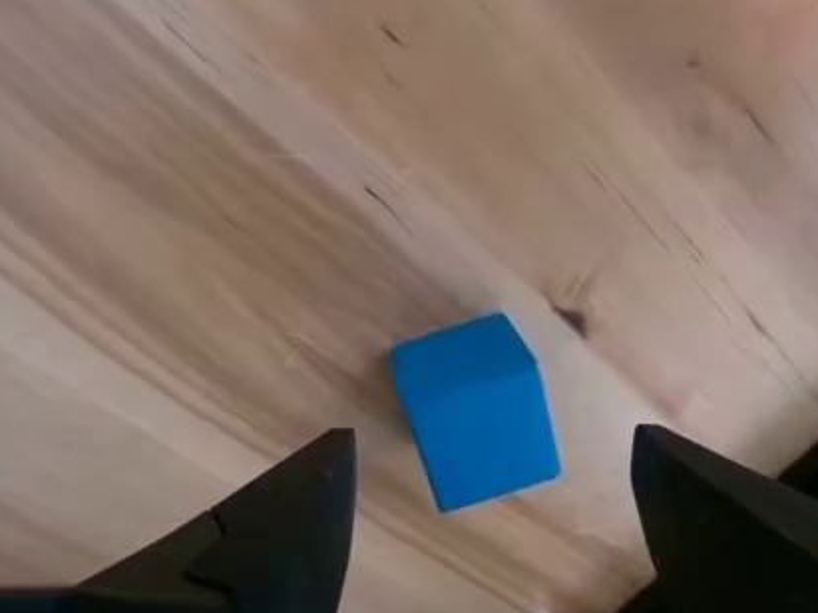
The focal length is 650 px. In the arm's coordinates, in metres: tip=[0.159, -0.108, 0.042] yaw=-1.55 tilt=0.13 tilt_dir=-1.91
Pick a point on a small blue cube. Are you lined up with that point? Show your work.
Small blue cube: pixel (464, 371)
Spot straight below the gripper: (475, 377)
Error right in the picture: about -0.002 m
Error up in the picture: about 0.000 m
Picture right, in the arm's axes = (cos(yaw), sin(yaw)) = (cos(-1.55), sin(-1.55)) = (0.021, -1.000)
Picture up, in the arm's axes = (-sin(yaw), cos(yaw)) = (1.000, 0.021)
Move = error right * picture right + error up * picture up = -0.002 * (0.021, -1.000) + 0.000 * (1.000, 0.021) = (0.000, 0.002) m
New position = tip + move = (0.159, -0.108) + (0.000, 0.002) = (0.159, -0.106) m
Distance to move = sqrt(0.000^2 + 0.002^2) = 0.002 m
Lined up (within 0.02 m)? 0.002 < 0.02, so yes
